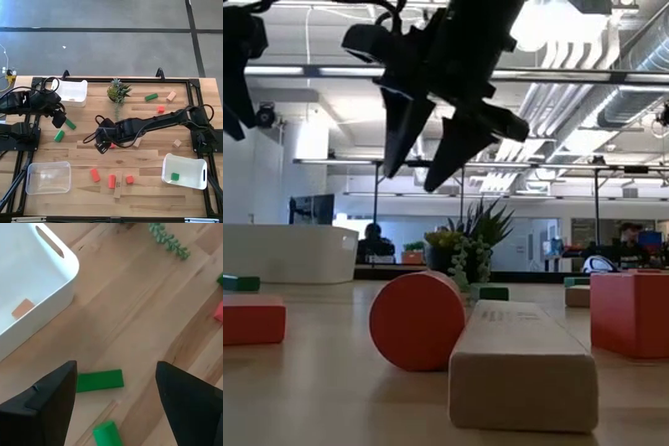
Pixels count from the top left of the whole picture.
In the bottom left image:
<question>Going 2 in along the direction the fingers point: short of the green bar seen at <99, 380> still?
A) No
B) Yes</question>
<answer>B</answer>
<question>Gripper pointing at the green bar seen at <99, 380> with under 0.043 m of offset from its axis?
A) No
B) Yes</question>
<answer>A</answer>
